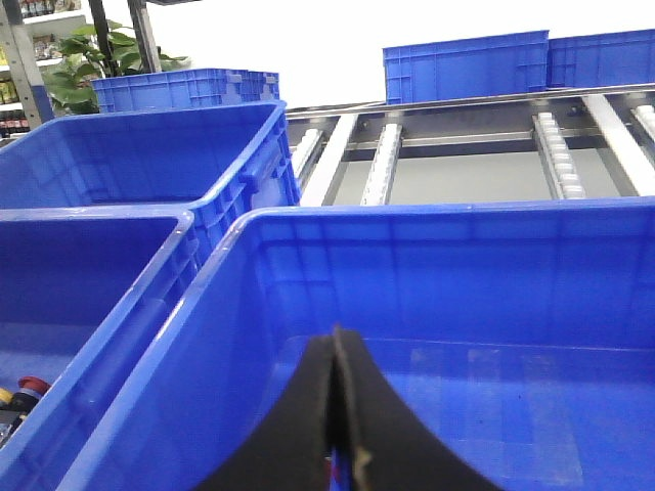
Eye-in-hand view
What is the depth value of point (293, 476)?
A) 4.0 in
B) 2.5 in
B
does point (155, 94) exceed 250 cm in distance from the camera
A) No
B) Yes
A
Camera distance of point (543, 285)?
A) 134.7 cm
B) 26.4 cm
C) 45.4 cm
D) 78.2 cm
C
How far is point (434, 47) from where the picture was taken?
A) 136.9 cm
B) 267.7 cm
A
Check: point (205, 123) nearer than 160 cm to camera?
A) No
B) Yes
B
